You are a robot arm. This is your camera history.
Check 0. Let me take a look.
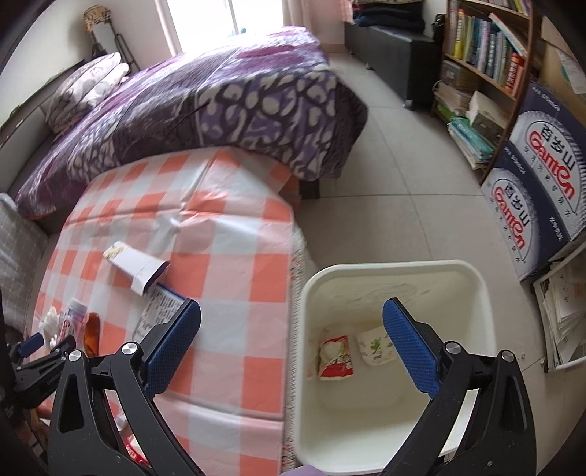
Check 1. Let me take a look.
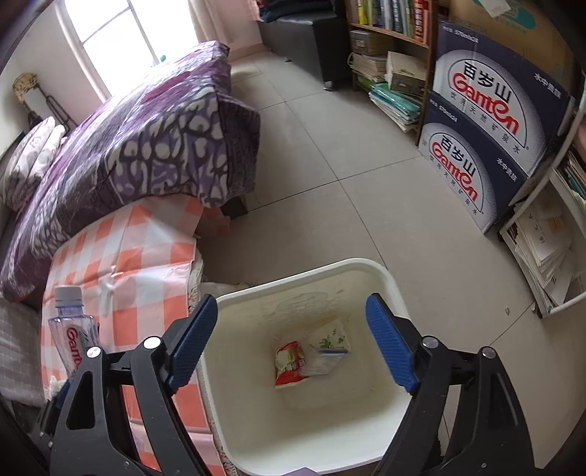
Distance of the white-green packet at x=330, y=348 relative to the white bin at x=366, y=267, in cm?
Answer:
About 22 cm.
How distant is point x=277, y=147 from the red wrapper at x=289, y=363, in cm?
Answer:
About 69 cm.
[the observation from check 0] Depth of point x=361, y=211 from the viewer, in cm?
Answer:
About 60 cm.
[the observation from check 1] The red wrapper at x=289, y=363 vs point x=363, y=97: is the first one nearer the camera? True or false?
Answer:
True.
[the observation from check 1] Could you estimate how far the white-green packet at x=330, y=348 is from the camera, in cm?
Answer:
About 38 cm.
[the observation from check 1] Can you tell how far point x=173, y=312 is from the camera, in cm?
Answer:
About 25 cm.
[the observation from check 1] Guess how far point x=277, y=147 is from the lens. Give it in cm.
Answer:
About 77 cm.
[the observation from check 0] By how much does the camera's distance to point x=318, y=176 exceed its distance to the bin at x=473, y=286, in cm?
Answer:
About 25 cm.
